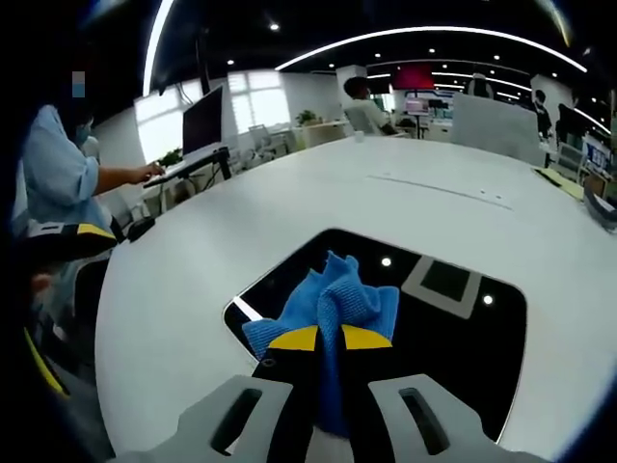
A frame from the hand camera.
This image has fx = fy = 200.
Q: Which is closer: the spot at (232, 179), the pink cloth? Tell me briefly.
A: I can't answer that: there isn't a pink cloth in the photo.
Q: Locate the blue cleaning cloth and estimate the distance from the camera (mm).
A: (333, 304), 116 mm
